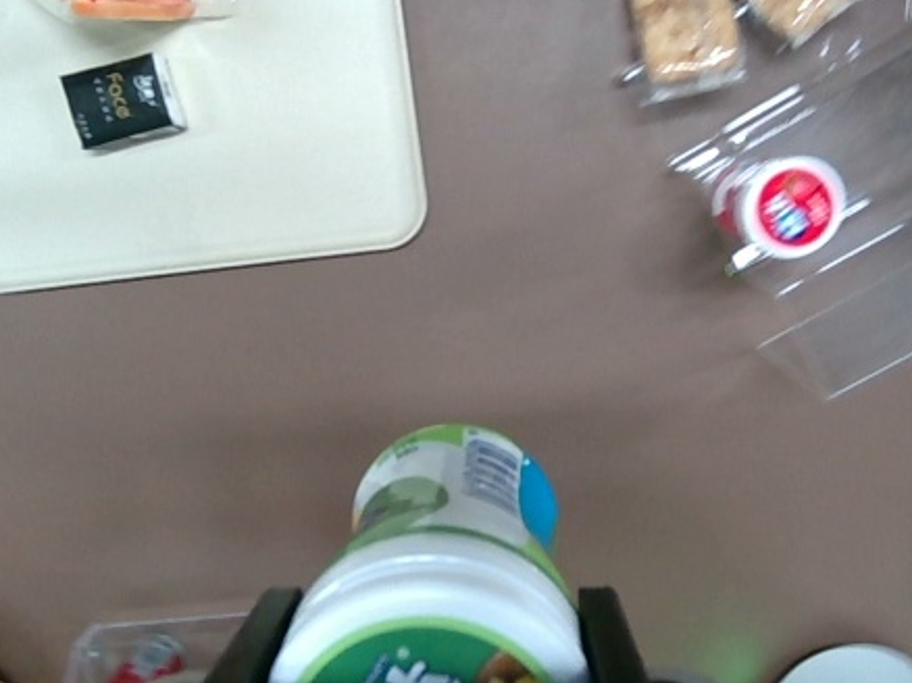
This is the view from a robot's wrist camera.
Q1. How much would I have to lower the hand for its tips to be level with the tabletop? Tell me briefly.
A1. The drop is 48.5 cm.

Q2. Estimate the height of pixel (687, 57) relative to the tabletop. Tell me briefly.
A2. It's 5.5 cm up.

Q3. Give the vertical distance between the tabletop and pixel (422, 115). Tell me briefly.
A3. It's 0.0 cm up.

